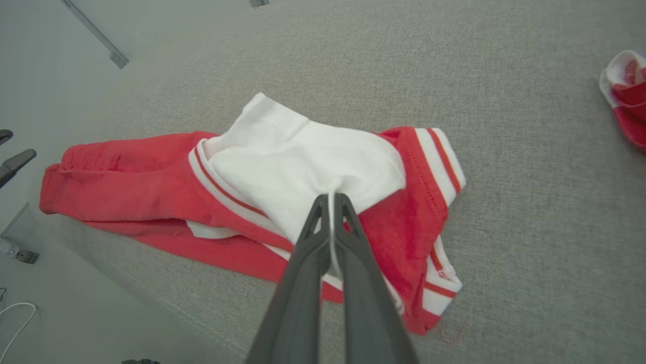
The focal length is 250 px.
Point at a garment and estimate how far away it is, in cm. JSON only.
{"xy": [200, 192], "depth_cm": 15.7}
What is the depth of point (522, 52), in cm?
16.7
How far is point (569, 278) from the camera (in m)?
0.109
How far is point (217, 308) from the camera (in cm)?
18.8
